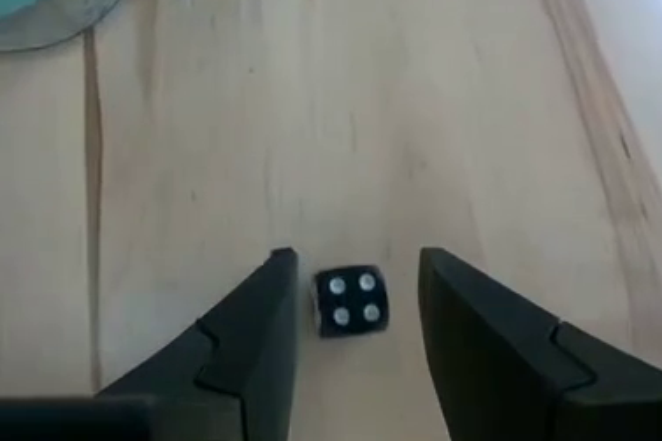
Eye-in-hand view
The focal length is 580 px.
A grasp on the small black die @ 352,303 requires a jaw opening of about 0.014 m.
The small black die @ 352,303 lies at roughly 0.112 m from the camera.
